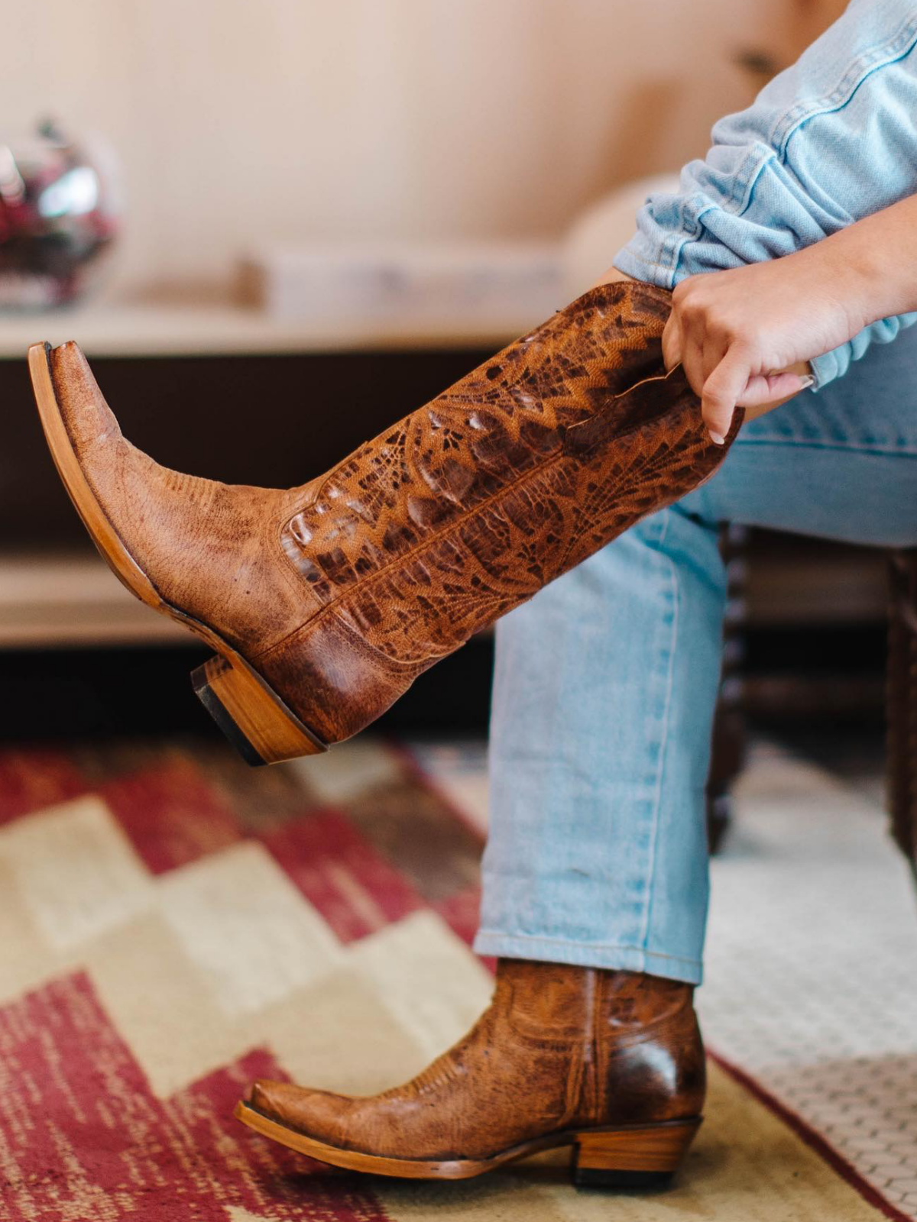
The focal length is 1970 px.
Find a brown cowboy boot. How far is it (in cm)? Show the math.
Location: (391, 517)
Edge pixels: (137, 596), (739, 415)
Apparent size = sqrt((739 - 137)^2 + (596 - 415)^2) = 629 px
Real size ≈ 37.5 cm
Distance from the camera = focal length * real size / apparent size = 1970 * 37.5 / 629 = 117.4 cm
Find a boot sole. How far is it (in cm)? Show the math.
Location: (586, 1156)
Edge pixels: (238, 1120), (682, 1156)
Apparent size = sqrt((682 - 238)^2 + (1156 - 1120)^2) = 445 px
Real size ≈ 28.1 cm
Distance from the camera = focal length * real size / apparent size = 1970 * 28.1 / 445 = 124.4 cm
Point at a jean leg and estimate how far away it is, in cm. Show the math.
Location: (608, 757)
Edge pixels: (578, 962), (641, 522)
Apparent size = sqrt((641 - 578)^2 + (962 - 522)^2) = 444 px
Real size ≈ 28.4 cm
Distance from the camera = focal length * real size / apparent size = 1970 * 28.4 / 444 = 126.0 cm
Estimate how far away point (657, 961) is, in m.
1.24
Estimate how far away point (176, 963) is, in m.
1.61
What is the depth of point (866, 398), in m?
1.22
